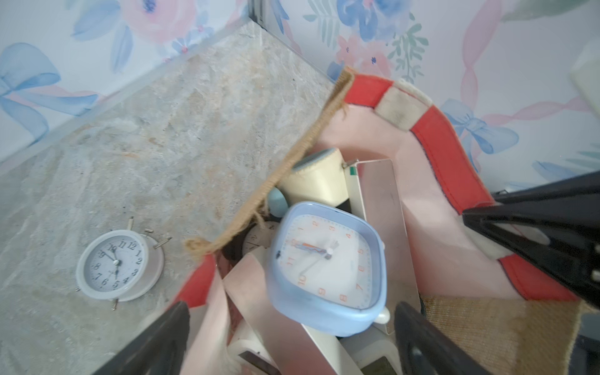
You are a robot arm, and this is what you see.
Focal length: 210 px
Looking through the camera, pixel (452, 157) is about 18 centimeters away.
Looking through the camera, the pale-blue square plastic alarm clock at (328, 269) is about 17 centimeters away.
Looking through the camera, the marble-patterned tabletop at (162, 130) is about 39 centimeters away.
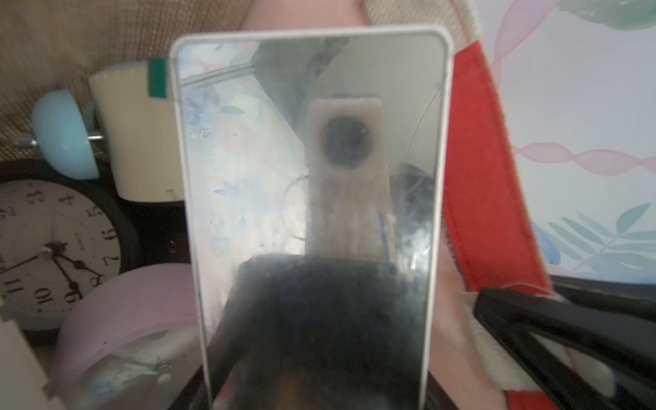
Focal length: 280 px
Looking through the camera, pixel (620, 402) is about 9 centimeters away.
Looking through the camera, pixel (88, 46) is about 11 centimeters away.
Looking through the camera, pixel (556, 281) is about 11 centimeters away.
